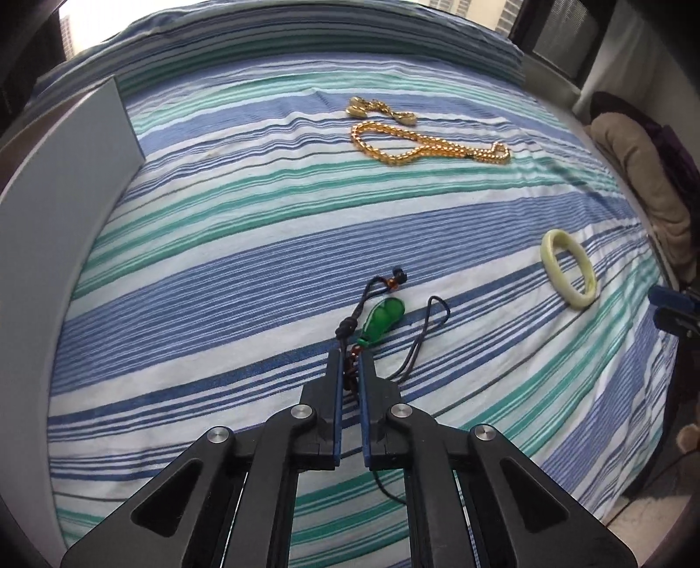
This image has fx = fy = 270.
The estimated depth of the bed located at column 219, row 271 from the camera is 14.5cm.
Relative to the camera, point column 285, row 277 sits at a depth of 15.0cm.
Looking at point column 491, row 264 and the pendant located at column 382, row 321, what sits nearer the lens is the pendant located at column 382, row 321.
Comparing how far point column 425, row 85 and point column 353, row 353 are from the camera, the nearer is point column 353, row 353.
